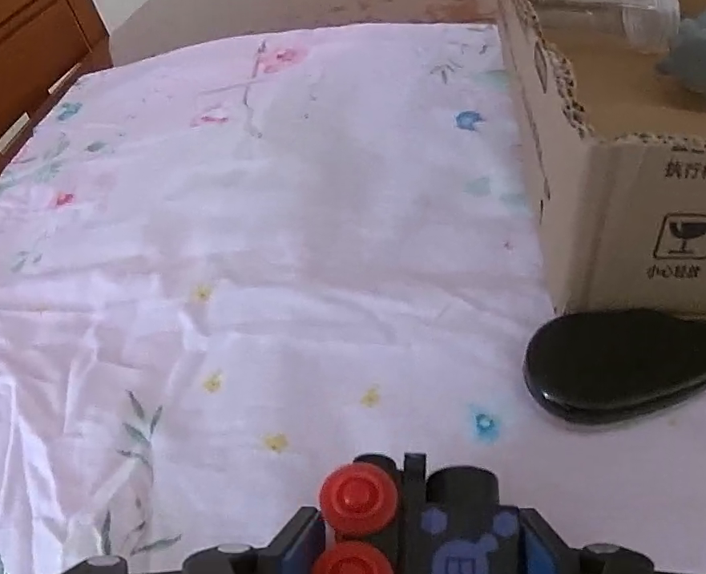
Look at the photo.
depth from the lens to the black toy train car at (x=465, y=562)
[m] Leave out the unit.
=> 0.121
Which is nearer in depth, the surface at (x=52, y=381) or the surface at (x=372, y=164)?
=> surface at (x=52, y=381)
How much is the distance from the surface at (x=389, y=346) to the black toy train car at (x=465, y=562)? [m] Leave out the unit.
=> 0.092
